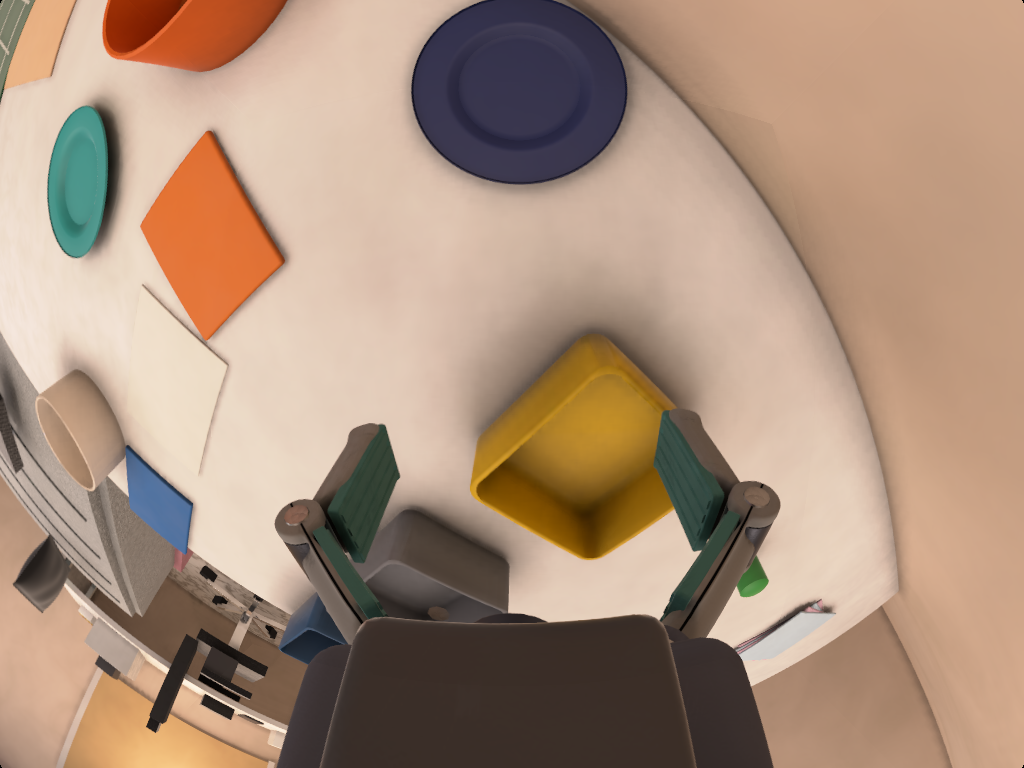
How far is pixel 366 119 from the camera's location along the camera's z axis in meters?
0.13

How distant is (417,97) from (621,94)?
81 millimetres

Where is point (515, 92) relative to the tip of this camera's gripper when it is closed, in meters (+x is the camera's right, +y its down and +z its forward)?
(-0.003, -0.137, -0.013)

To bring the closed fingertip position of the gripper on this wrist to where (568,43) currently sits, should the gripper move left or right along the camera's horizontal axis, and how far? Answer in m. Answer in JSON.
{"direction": "right", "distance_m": 0.018}

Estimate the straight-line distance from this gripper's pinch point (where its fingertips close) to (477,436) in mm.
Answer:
73

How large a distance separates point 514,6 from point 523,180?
0.258 feet

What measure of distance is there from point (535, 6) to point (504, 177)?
0.257 feet

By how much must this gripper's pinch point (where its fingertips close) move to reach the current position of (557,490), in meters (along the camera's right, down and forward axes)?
(0.022, 0.040, 0.083)

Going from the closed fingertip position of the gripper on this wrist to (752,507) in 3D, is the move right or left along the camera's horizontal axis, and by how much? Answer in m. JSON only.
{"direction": "right", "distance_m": 0.056}

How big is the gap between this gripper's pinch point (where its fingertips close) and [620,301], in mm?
82

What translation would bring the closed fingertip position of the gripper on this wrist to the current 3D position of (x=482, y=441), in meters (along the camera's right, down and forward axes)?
(-0.019, 0.007, 0.055)

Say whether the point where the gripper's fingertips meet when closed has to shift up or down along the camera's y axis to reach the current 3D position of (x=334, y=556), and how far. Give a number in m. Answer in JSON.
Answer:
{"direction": "down", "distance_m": 0.019}

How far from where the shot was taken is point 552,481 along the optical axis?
21.5cm

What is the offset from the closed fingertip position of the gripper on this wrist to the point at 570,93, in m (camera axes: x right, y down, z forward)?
(0.019, -0.137, -0.013)

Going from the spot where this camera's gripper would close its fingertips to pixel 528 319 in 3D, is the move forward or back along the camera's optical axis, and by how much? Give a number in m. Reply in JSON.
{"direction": "forward", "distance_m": 0.038}

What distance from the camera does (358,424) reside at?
7.97 inches

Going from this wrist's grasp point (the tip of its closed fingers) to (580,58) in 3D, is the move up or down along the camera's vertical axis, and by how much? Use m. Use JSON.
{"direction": "up", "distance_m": 0.150}

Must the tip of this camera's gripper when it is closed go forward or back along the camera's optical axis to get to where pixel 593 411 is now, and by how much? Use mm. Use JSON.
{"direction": "forward", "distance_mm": 57}

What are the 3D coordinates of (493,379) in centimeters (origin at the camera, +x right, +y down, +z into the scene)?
(-0.9, -0.2, 18.8)

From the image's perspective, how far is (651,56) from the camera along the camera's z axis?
10.8 centimetres
